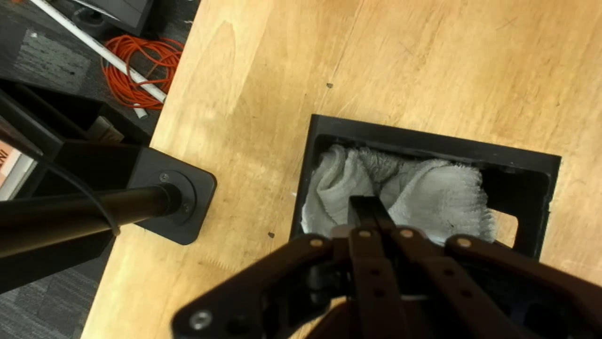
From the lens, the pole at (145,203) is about 28.0 cm away.
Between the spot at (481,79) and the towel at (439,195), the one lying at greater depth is the spot at (481,79).
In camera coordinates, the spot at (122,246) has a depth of 35.6 cm.
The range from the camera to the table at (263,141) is 33.5 cm.
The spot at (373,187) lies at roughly 23.2 cm from the camera.
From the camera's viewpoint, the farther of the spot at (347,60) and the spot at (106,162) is the spot at (106,162).
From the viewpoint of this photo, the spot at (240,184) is 33.9 cm away.
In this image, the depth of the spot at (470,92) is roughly 31.0 cm.
